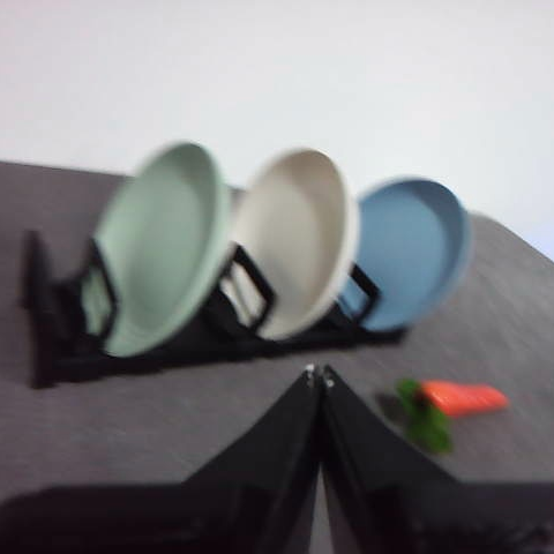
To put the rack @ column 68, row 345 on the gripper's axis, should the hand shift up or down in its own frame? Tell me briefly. Move down.
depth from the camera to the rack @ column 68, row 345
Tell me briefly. 45.2 cm or so.
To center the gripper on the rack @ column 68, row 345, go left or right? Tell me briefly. Pretty sure it's left.
